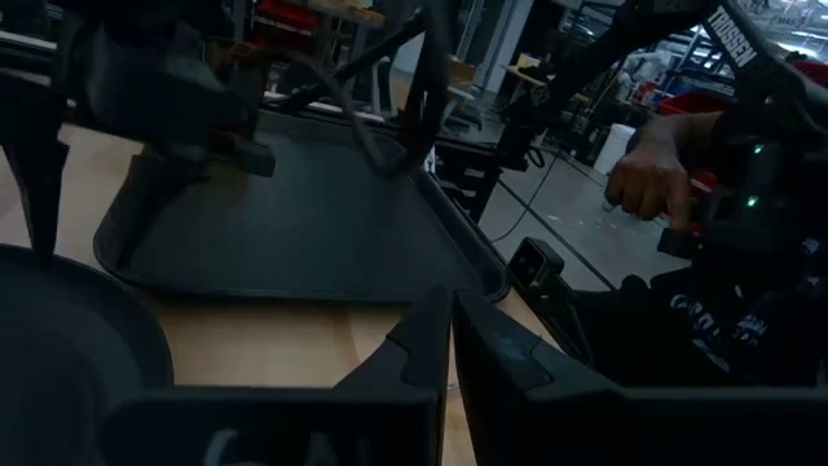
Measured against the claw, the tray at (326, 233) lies left.
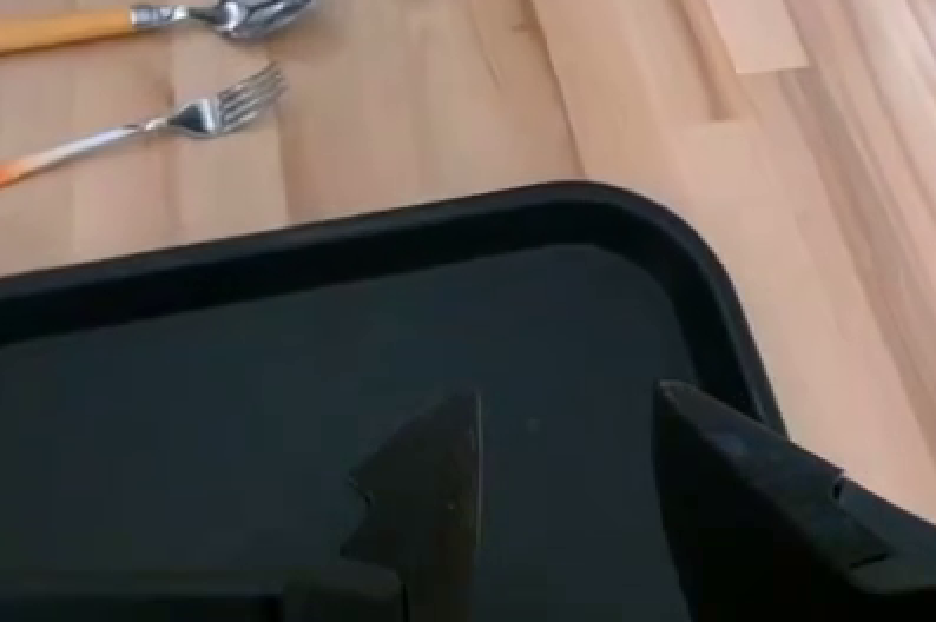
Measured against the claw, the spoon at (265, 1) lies left.
